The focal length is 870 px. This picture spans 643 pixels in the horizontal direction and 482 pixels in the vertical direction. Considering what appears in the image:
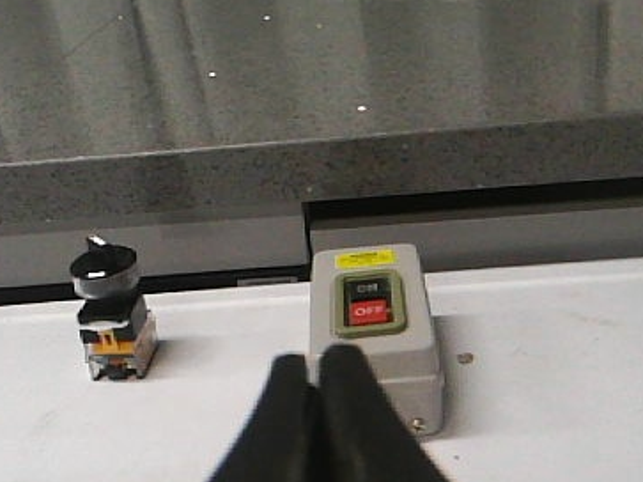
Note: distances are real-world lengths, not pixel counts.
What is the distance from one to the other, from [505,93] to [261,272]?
19.2 centimetres

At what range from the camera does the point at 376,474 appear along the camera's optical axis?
0.08m

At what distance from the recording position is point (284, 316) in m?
0.52

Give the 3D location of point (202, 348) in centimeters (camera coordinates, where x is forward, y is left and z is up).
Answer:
(49.9, 6.7, -6.0)

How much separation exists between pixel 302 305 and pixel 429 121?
0.440 feet

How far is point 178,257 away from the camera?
556 mm

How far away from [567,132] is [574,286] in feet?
0.30

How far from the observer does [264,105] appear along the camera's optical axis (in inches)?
22.59

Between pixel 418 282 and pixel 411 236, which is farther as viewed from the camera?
pixel 411 236

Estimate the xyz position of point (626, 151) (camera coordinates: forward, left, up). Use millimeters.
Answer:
(496, -172, 51)

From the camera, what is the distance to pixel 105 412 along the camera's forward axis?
0.46m

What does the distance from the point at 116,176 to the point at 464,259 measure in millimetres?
220

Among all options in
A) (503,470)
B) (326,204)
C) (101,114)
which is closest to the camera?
(503,470)

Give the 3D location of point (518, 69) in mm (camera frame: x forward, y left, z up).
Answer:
(591, -134, 117)

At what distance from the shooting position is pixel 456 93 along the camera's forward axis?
55.6 cm

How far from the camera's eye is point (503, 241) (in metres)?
0.54

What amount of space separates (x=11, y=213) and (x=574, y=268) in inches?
13.50

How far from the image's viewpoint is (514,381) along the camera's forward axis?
1.448ft

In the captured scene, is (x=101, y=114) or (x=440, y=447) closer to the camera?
(x=440, y=447)

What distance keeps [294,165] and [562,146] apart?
153 millimetres

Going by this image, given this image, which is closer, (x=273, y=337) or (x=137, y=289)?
(x=137, y=289)

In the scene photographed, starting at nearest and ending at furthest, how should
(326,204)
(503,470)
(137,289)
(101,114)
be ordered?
1. (503,470)
2. (137,289)
3. (326,204)
4. (101,114)

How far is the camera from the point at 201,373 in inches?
18.81
